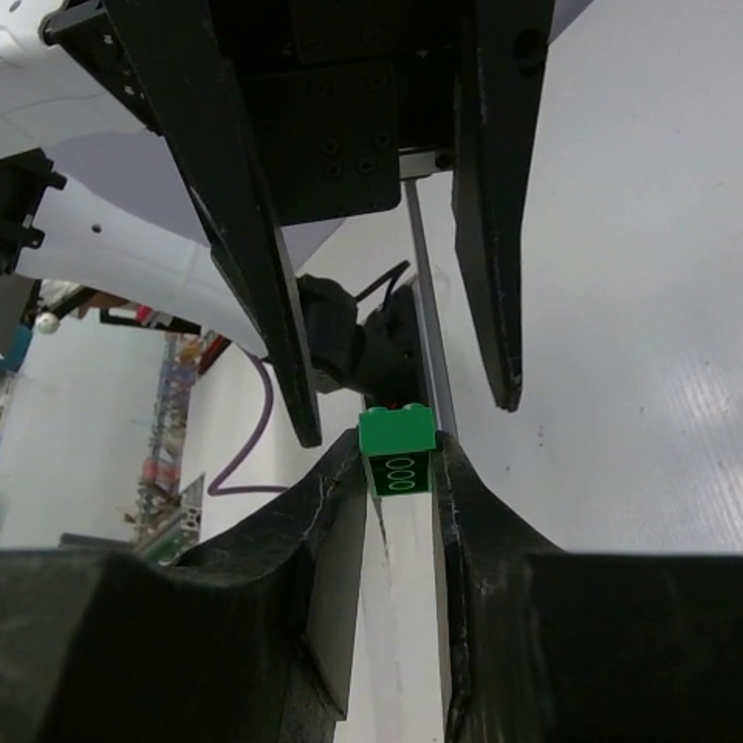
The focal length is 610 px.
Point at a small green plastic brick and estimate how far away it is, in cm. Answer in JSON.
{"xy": [398, 441], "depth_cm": 12.5}
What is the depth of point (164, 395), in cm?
234.3
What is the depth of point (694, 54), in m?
0.465
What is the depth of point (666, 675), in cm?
3.0
